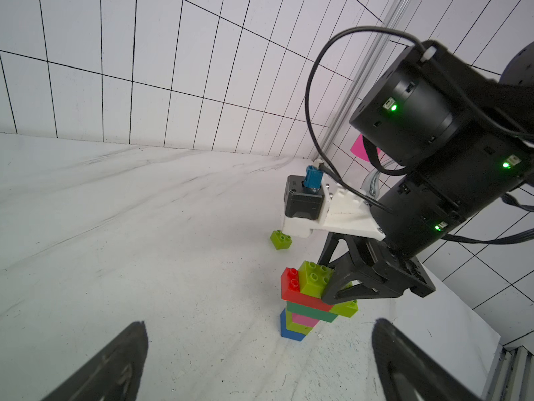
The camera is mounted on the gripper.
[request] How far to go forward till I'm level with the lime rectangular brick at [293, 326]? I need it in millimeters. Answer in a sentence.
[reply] The gripper's remaining advance to be level with the lime rectangular brick at [293, 326] is 132 millimeters.
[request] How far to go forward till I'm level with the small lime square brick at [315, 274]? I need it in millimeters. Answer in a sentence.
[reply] The gripper's remaining advance to be level with the small lime square brick at [315, 274] is 134 millimeters.
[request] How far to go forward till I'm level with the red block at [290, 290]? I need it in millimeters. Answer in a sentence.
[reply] The gripper's remaining advance to be level with the red block at [290, 290] is 126 millimeters.
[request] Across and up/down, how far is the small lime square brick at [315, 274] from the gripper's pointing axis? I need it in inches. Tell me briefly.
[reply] Move the gripper 2.8 inches right and 3.9 inches down.
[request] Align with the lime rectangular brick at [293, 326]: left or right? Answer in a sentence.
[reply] To line up with the lime rectangular brick at [293, 326], the gripper must shift right.
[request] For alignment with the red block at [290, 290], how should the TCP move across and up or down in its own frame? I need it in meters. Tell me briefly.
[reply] It's 0.042 meters right and 0.115 meters down.
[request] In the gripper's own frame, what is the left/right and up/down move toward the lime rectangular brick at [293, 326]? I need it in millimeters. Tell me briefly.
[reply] You'd move 51 millimeters right and 183 millimeters down.
